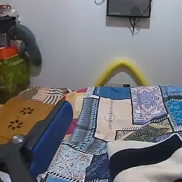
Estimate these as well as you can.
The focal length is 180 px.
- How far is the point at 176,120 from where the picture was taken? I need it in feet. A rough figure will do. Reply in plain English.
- 2 ft.
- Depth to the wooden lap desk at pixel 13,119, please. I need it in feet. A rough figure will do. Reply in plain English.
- That's 3 ft.
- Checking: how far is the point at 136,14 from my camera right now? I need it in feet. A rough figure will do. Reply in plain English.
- Depth: 5 ft.
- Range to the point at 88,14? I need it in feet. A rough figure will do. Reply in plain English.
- About 5 ft from the camera.
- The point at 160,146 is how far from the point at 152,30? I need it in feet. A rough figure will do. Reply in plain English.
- It comes to 4 ft.
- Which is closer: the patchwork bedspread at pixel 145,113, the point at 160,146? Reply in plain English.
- It looks like the point at 160,146 is nearer.
